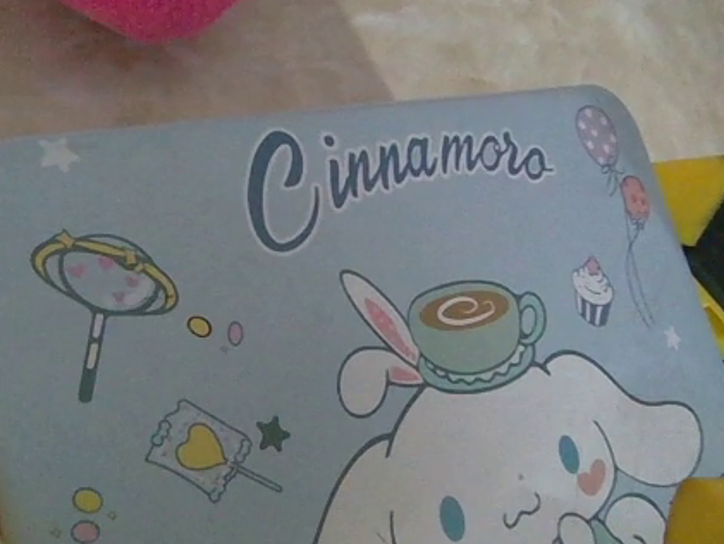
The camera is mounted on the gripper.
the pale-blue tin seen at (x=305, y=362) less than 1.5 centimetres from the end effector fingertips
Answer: Nope.
